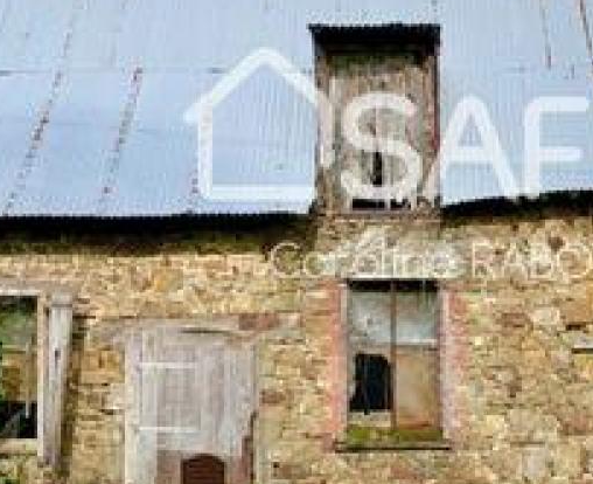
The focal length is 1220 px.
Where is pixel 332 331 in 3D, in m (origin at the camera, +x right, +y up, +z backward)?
(0.34, -0.84, -11.62)

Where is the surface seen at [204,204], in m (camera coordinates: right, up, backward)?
(-0.84, 0.36, -11.50)

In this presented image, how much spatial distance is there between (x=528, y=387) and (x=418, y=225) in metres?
1.86

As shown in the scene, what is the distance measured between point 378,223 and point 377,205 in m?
0.27

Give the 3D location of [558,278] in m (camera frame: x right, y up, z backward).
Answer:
(2.47, -0.36, -11.36)

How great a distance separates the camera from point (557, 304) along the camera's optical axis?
1135cm

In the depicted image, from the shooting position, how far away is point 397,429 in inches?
457

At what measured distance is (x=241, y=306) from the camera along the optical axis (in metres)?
11.7

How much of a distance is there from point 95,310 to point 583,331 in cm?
462

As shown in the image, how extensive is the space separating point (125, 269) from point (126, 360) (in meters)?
0.85

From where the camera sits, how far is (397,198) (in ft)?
39.1

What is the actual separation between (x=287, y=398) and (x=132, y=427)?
1.47 metres

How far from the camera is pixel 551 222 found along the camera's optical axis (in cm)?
1141

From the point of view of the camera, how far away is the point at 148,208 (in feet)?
37.8

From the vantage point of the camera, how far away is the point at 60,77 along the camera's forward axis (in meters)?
12.9

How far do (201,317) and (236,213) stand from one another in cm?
108

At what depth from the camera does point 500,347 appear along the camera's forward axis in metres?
11.4

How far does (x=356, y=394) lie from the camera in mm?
11766
